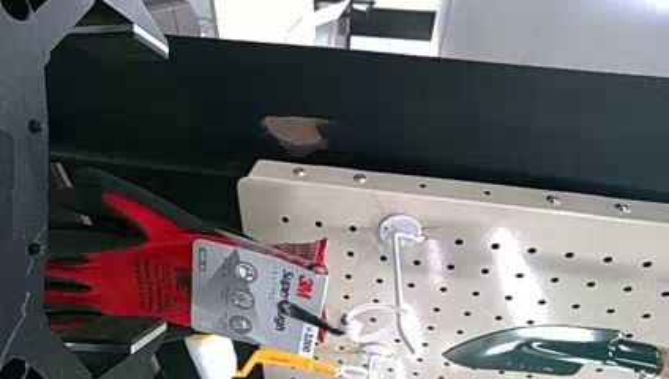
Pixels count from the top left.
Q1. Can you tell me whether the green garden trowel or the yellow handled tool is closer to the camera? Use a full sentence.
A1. Between the green garden trowel and the yellow handled tool, the one closer to the camera is the green garden trowel.

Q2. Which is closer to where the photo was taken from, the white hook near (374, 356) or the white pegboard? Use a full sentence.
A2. Of the white hook near (374, 356) and the white pegboard, the camera is closer to the white pegboard.

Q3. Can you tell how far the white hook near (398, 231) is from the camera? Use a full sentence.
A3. The picture puts the white hook near (398, 231) at a depth of 27.7 cm.

